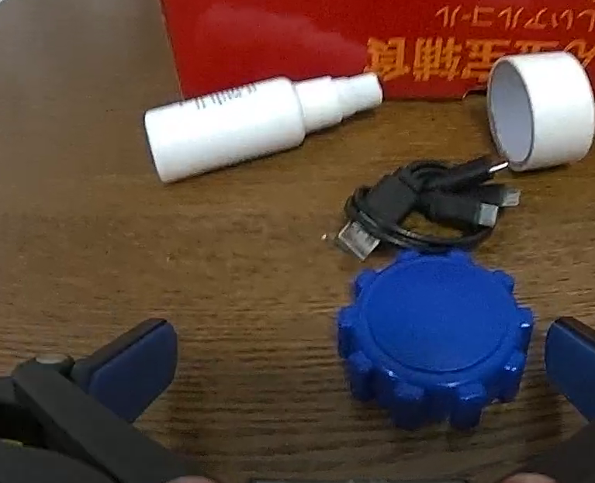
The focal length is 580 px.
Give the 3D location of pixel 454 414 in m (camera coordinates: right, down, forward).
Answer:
(0.038, 0.044, 0.136)

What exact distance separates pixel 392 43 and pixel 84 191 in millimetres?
146

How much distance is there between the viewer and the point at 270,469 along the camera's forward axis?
0.14 meters

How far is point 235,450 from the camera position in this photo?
0.15m

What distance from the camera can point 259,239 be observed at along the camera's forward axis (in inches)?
8.04

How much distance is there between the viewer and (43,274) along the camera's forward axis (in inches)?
7.93

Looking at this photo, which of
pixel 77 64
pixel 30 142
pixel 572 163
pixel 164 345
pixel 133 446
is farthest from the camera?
pixel 77 64

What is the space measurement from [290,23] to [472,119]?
0.296 feet

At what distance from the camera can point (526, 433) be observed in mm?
141

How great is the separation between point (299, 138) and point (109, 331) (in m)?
0.11

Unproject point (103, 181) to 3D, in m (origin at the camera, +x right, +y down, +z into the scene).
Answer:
(-0.083, -0.024, 0.237)

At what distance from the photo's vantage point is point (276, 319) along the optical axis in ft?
0.59

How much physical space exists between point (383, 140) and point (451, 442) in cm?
13.5

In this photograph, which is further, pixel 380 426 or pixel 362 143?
pixel 362 143

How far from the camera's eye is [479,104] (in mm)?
250

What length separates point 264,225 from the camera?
209 mm

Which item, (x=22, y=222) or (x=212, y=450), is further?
(x=22, y=222)

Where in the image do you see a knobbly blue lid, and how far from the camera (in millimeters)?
(435,341), 141 millimeters
